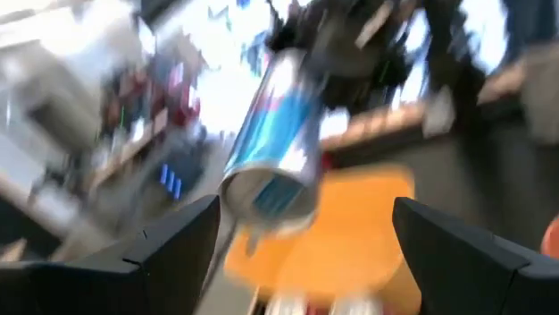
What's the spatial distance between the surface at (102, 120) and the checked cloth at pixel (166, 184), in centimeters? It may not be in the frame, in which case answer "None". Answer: None
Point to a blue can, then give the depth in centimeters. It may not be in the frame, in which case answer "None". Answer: (274, 149), 14 cm
